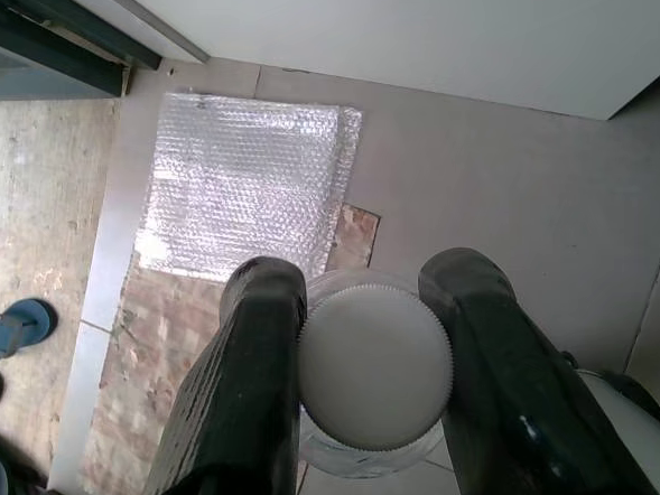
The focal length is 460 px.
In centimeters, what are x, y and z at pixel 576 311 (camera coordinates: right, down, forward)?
(31.0, 8.2, 56.4)

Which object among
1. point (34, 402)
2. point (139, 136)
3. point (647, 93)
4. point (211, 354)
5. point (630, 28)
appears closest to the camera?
point (211, 354)

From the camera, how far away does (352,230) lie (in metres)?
0.64

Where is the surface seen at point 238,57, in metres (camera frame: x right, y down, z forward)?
(-0.137, -0.282, 0.673)

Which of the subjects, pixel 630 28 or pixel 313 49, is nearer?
pixel 630 28

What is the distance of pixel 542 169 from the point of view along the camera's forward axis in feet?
1.88

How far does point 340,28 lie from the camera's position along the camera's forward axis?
47.5cm

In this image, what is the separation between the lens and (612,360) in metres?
0.55

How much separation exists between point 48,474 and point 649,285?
1105 millimetres

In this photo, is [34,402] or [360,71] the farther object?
[34,402]

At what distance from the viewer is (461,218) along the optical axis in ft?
1.98

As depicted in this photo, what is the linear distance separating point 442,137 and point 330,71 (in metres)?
0.18

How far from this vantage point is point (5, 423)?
92.4cm

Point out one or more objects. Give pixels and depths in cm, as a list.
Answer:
- ribbed white lid [374,367]: 7.5 cm

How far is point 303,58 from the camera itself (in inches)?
23.83

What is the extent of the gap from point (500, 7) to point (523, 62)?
0.357ft

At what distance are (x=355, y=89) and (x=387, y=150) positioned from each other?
10.0cm

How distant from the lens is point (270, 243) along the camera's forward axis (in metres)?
0.68
